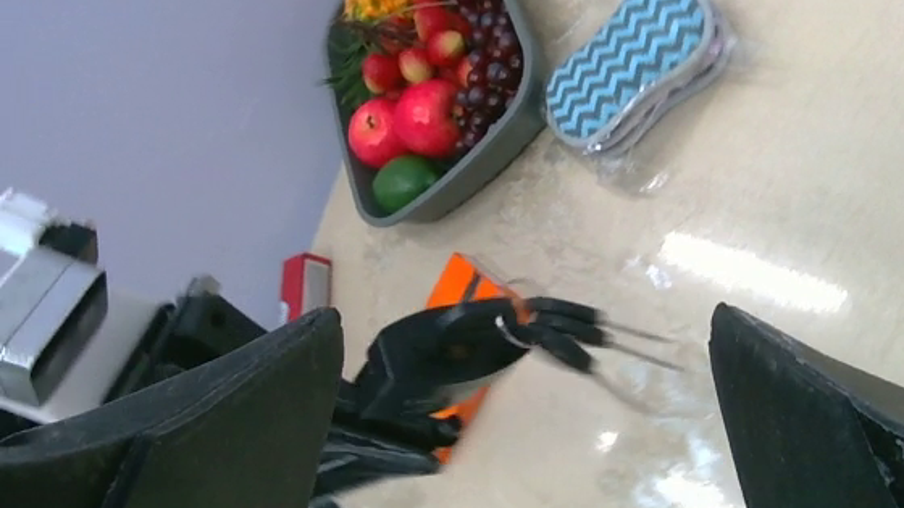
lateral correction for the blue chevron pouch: right
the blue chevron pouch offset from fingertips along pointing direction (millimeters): 327
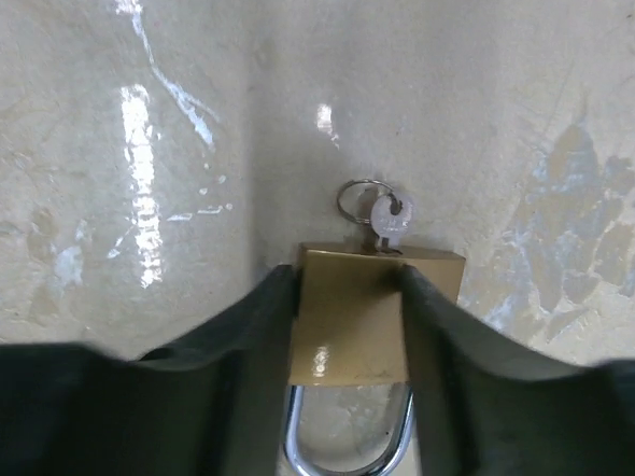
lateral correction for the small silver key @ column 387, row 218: right
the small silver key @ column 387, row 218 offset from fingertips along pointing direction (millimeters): 25
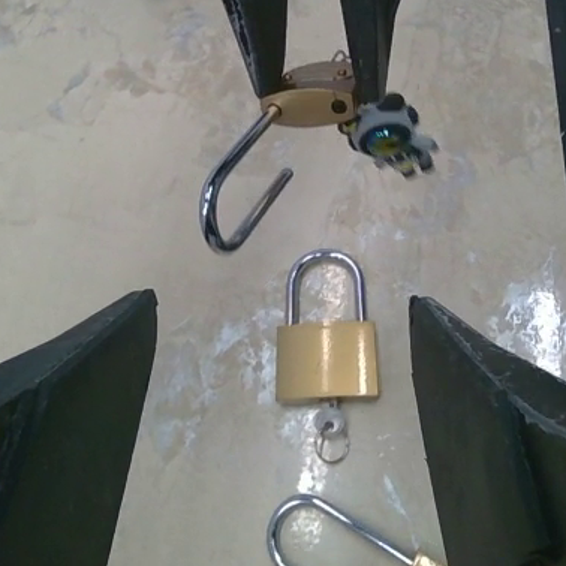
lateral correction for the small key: right
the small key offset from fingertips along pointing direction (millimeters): 63
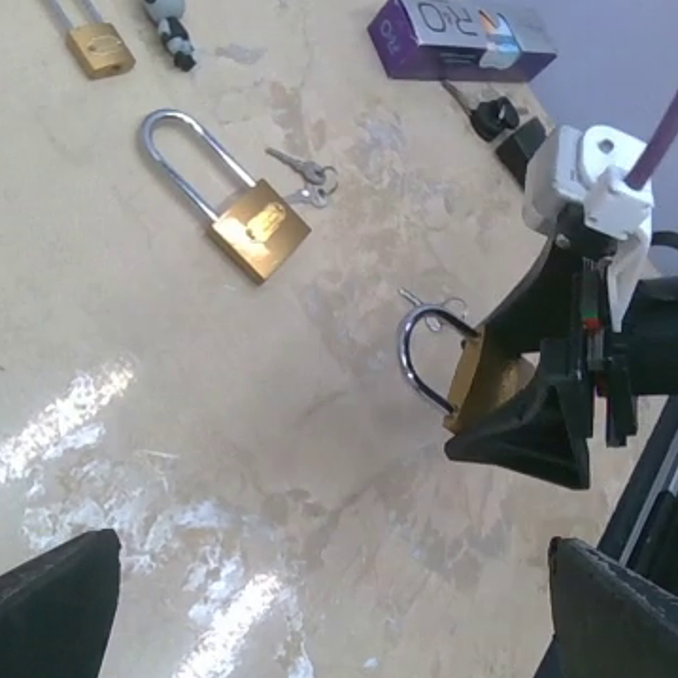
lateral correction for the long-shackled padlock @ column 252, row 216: left
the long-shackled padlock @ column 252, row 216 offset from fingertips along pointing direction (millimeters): 315
